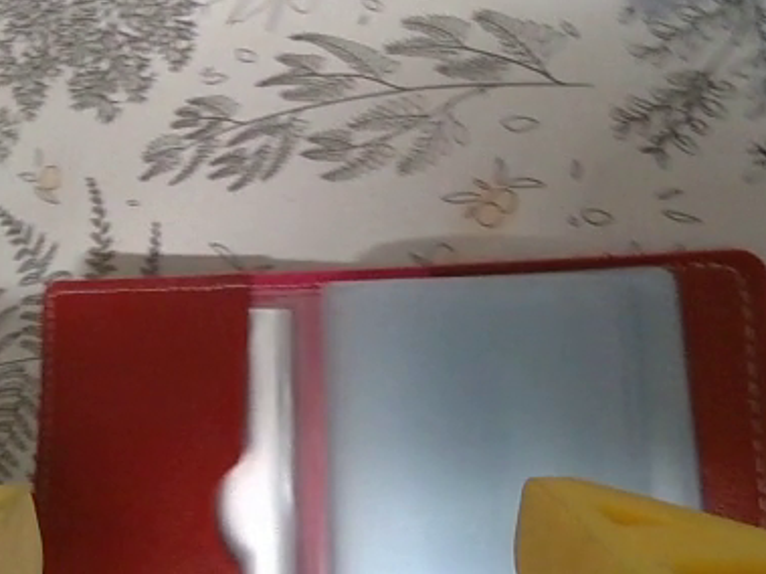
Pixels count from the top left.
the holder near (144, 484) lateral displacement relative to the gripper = left: 2.9 cm
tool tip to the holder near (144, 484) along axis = 6.9 cm
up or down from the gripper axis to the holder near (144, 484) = down
